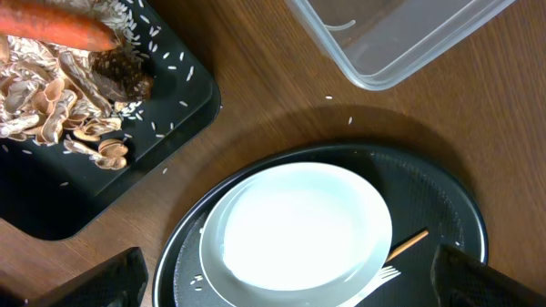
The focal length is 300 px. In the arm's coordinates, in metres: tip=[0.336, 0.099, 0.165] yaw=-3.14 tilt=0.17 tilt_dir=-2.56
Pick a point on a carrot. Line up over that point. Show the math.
Carrot: pixel (55, 28)
Where the gripper would land: (262, 124)
Gap right in the image ≈ -0.128 m
Gap up in the image ≈ 0.073 m
Image right, in the arm's axes = (cos(yaw), sin(yaw)) = (cos(-3.14), sin(-3.14)) = (-1.000, -0.002)
Image up, in the arm's axes = (-sin(yaw), cos(yaw)) = (0.002, -1.000)
Move = gap right * image right + gap up * image up = -0.128 * (-1.000, -0.002) + 0.073 * (0.002, -1.000) = (0.128, -0.073) m
Target = tip + move = (0.336, 0.099) + (0.128, -0.073) = (0.464, 0.026) m
Distance to move = sqrt(0.128^2 + (-0.073)^2) = 0.147 m
Lined up before moving (within 0.02 m)? 0.147 >= 0.02, so no
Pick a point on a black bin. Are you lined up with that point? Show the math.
Black bin: pixel (55, 207)
Where the gripper would land: (262, 124)
Gap right in the image ≈ -0.179 m
Gap up in the image ≈ -0.066 m
Image right, in the arm's axes = (cos(yaw), sin(yaw)) = (cos(-3.14), sin(-3.14)) = (-1.000, -0.002)
Image up, in the arm's axes = (-sin(yaw), cos(yaw)) = (0.002, -1.000)
Move = gap right * image right + gap up * image up = -0.179 * (-1.000, -0.002) + (-0.066) * (0.002, -1.000) = (0.179, 0.066) m
Target = tip + move = (0.336, 0.099) + (0.179, 0.066) = (0.515, 0.165) m
Distance to move = sqrt(0.179^2 + 0.066^2) = 0.191 m
Lined up (within 0.02 m)? 0.191 >= 0.02, so no
